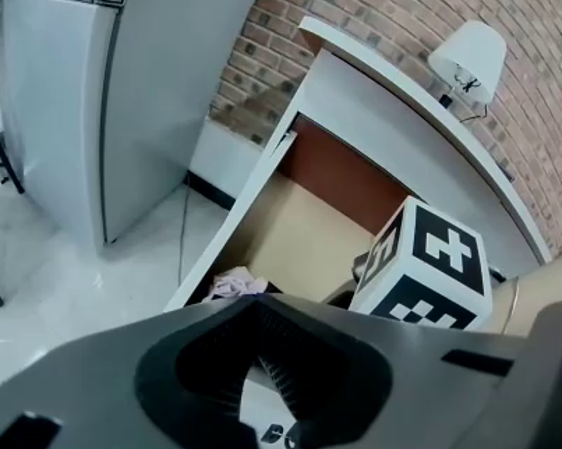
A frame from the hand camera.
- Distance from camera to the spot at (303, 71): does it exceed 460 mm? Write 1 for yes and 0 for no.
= 1
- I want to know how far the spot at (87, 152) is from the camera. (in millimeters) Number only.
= 274
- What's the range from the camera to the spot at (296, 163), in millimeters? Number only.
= 337
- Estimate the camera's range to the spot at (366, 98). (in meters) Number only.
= 0.212
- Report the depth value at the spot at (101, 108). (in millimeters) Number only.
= 254
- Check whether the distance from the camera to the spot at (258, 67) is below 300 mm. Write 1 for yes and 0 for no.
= 0
